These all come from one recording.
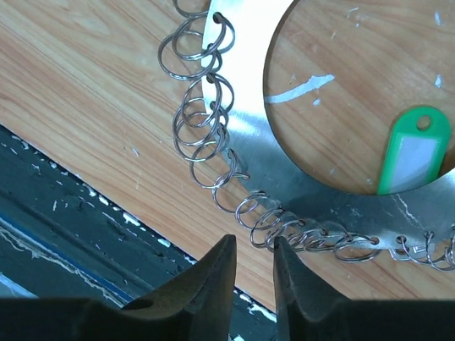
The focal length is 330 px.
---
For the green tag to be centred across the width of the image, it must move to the left.
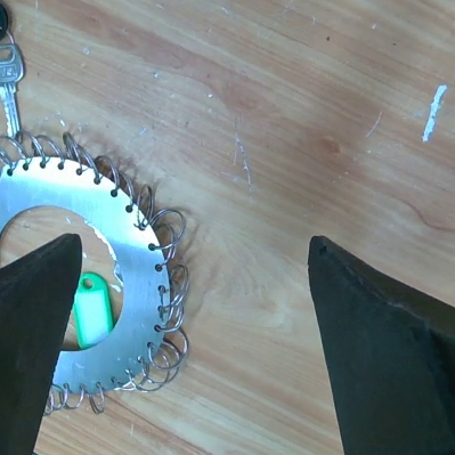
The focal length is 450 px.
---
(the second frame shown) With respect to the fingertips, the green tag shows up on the left side of the frame.
